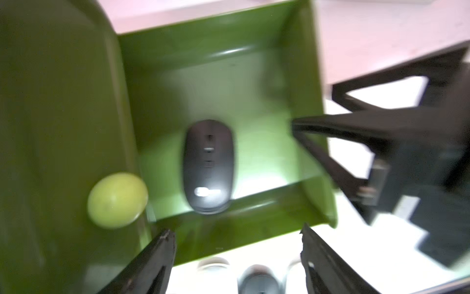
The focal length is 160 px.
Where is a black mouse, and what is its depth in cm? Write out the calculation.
Location: (209, 156)
Edges: (182, 166), (234, 166)
Size in pixels = 234 - 182 = 52 px
Physical size ≈ 5.8 cm
Depth = focal length × physical size / size in pixels = 160 × 5.8 / 52 = 17.8 cm
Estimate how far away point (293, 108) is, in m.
0.193
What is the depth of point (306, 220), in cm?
17.8
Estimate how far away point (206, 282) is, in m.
0.215
